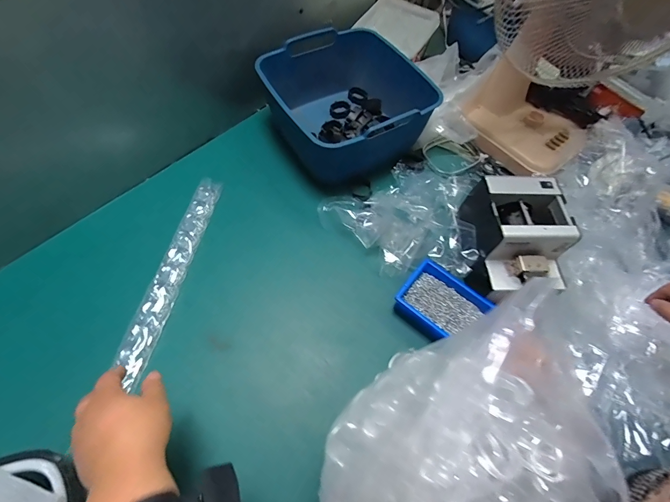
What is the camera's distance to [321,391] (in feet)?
1.669

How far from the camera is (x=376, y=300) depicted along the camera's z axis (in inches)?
23.35

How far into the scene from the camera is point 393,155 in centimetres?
73.9

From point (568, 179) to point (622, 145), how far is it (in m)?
0.161

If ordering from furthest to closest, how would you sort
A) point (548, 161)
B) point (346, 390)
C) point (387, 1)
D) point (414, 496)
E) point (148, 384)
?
point (387, 1), point (548, 161), point (346, 390), point (148, 384), point (414, 496)

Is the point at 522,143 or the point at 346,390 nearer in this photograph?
the point at 346,390

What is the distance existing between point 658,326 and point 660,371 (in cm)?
7.5

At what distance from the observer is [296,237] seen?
2.142 ft

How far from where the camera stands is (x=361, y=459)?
31.3cm

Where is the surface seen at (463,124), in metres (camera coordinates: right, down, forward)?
(0.278, -0.273, 0.744)

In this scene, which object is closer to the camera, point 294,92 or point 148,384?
point 148,384

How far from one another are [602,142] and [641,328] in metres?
0.381

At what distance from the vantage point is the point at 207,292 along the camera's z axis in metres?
0.599

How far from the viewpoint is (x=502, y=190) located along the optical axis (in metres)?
0.547

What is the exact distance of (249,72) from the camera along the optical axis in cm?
74.1

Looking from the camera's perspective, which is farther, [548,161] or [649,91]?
[649,91]

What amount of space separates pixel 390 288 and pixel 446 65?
585 mm

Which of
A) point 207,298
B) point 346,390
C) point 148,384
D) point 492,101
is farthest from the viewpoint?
point 492,101

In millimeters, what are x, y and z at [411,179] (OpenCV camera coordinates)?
(154, -145, 692)

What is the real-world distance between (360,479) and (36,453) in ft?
1.321

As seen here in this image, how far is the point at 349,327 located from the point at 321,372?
0.281 feet

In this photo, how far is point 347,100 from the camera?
2.701 feet

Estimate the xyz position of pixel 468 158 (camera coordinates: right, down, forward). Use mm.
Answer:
(300, -209, 774)
